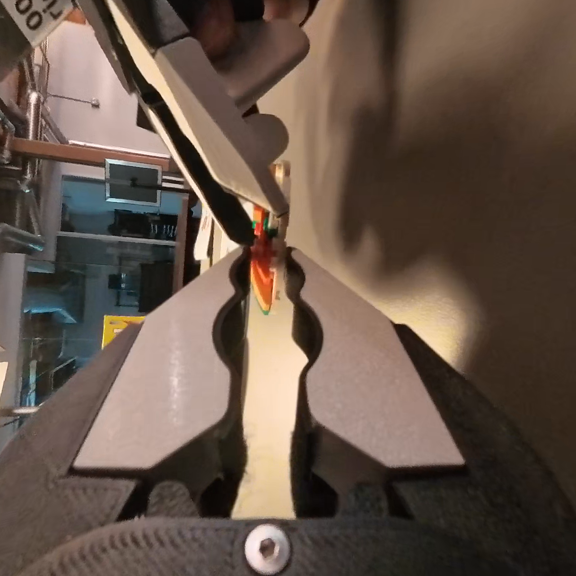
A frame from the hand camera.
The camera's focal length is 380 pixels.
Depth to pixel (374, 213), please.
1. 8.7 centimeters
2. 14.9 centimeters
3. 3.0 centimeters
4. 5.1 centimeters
2. 14.9 centimeters
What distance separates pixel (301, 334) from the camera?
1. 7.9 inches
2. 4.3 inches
2. 4.3 inches
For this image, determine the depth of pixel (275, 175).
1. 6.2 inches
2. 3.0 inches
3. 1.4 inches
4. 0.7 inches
1. 6.2 inches
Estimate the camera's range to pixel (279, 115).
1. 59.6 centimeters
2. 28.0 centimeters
2. 28.0 centimeters
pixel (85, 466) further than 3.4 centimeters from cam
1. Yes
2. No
1. Yes
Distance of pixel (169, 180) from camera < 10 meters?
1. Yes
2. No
1. Yes
